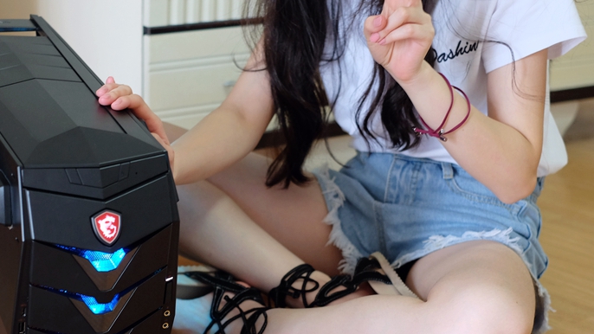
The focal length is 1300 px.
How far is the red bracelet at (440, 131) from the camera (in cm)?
145.5
